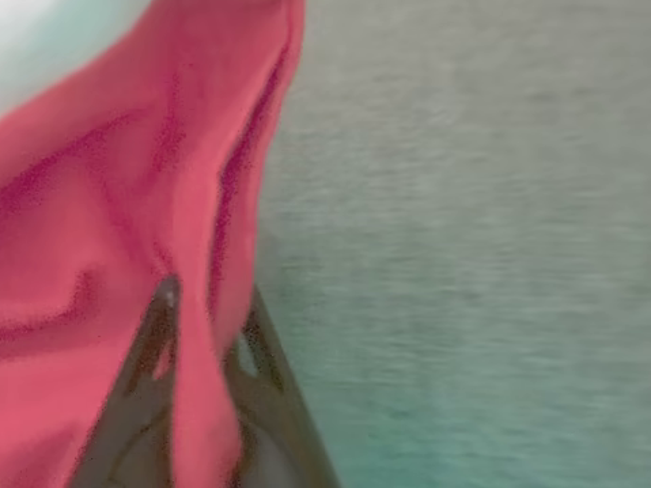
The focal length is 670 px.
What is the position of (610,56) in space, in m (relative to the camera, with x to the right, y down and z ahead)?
(0.064, -0.043, 0.167)

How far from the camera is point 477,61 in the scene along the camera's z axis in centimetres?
16.6

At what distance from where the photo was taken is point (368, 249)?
0.143 m

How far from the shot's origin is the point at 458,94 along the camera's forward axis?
0.161 meters

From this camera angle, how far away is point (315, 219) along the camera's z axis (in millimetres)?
145

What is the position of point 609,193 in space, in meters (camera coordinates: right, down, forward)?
(0.057, -0.010, 0.150)

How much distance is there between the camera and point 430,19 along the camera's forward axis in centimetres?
17.3

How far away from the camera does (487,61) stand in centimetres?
16.6

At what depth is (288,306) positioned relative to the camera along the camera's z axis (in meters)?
0.137

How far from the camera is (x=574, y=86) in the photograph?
163 millimetres

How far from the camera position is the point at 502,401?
0.131 m
